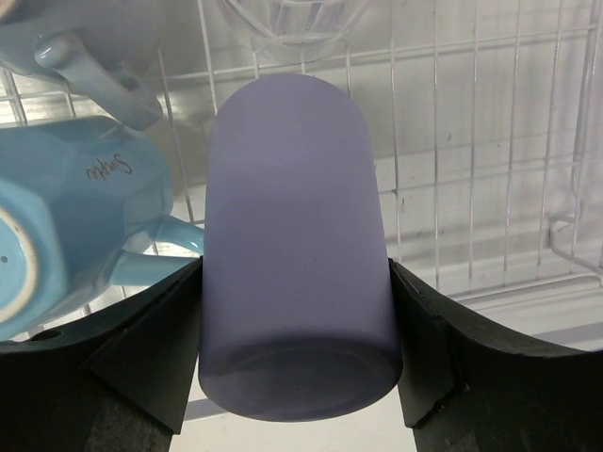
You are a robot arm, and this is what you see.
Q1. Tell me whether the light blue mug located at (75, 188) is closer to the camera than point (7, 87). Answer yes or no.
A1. yes

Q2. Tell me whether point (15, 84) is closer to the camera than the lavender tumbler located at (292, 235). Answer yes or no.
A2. no

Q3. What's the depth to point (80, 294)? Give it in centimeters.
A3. 12.8 centimeters

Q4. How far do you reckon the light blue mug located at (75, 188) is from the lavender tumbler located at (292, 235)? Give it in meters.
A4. 0.077 meters

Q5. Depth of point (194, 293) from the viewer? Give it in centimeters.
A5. 12.9 centimeters

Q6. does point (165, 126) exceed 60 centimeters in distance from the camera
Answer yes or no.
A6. no

